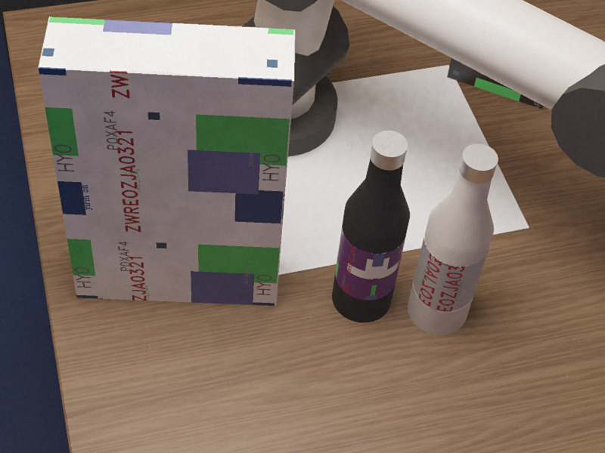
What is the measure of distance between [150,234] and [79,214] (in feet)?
0.218

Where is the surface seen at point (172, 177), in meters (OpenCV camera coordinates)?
(-0.111, -0.042, 0.967)

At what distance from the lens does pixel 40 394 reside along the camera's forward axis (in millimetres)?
2079

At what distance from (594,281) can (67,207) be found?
54.0 centimetres

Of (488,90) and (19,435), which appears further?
(19,435)

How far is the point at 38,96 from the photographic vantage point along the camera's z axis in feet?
4.192

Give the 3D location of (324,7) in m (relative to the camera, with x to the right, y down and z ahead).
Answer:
(0.022, -0.214, 1.108)

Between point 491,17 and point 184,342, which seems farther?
point 184,342

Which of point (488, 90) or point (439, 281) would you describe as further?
point (488, 90)

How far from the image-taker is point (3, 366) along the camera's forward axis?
6.924ft

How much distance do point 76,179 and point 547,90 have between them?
0.418 meters

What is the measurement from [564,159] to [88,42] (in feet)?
1.977

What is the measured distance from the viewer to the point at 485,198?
97.9 cm

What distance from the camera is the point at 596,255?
3.897 feet

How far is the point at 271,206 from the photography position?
0.998 meters

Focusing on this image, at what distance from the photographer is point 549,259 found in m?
1.181

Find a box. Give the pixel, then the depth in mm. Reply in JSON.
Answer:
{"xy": [170, 156], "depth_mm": 946}

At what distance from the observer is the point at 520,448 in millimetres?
1044
